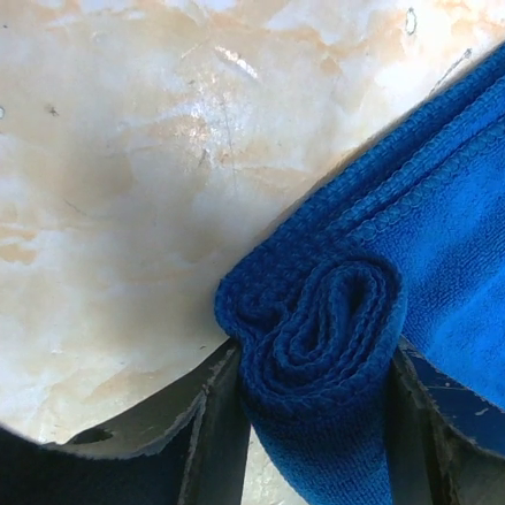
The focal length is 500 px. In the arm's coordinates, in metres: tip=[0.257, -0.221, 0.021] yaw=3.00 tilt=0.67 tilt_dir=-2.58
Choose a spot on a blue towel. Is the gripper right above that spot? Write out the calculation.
Blue towel: pixel (480, 232)
Going straight down, the gripper lands at: (314, 340)
Offset right in the picture ~ 0.068 m
Offset up in the picture ~ 0.022 m
Picture right, in the arm's axes = (cos(yaw), sin(yaw)) = (cos(3.00), sin(3.00)) = (-0.990, 0.141)
Picture up, in the arm's axes = (-sin(yaw), cos(yaw)) = (-0.141, -0.990)
Move = offset right * picture right + offset up * picture up = 0.068 * (-0.990, 0.141) + 0.022 * (-0.141, -0.990) = (-0.070, -0.012) m
Goal = tip + move = (0.257, -0.221) + (-0.070, -0.012) = (0.187, -0.233) m
Distance to move = sqrt((-0.070)**2 + (-0.012)**2) = 0.071 m
Lined up (within 0.02 m)? 0.071 >= 0.02, so no
